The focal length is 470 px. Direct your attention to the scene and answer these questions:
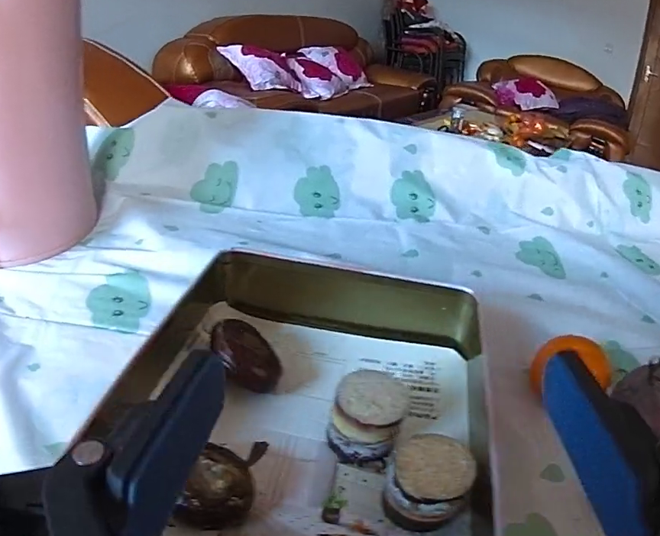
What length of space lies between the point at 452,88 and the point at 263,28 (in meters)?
1.568

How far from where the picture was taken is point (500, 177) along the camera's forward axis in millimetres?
453

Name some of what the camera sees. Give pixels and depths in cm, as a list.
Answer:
- tin (476, 321): 23.5 cm
- pink kettle (6, 122): 26.0 cm

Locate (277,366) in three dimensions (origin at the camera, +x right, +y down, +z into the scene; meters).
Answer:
(-0.027, 0.050, 0.231)

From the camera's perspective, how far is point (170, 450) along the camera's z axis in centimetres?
8.1

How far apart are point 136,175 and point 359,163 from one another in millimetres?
220

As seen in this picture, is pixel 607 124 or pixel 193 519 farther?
pixel 607 124

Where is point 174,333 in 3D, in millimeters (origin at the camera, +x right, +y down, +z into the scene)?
(-77, 33, 221)

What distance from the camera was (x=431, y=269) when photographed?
354 millimetres

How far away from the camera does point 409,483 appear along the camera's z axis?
0.159m

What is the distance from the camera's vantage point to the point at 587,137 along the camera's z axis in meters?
2.949

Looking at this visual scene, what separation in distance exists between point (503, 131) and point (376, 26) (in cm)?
278.0

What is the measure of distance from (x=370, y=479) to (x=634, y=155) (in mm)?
4554

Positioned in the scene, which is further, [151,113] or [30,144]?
[151,113]

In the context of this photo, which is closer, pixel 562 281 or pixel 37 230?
pixel 37 230

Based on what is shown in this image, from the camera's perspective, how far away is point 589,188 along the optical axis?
1.490ft

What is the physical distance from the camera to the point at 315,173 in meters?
0.444

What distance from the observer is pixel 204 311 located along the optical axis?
0.856 feet
